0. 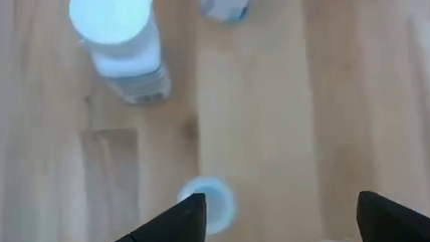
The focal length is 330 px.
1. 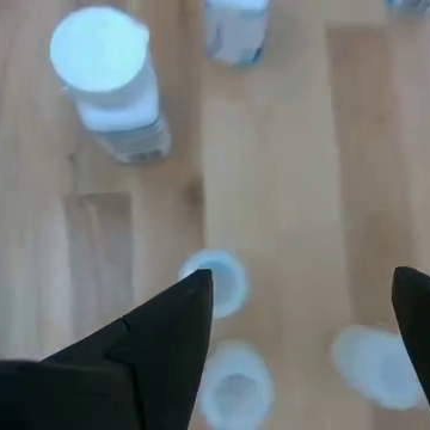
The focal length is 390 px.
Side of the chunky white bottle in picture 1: left.
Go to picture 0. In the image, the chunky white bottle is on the left.
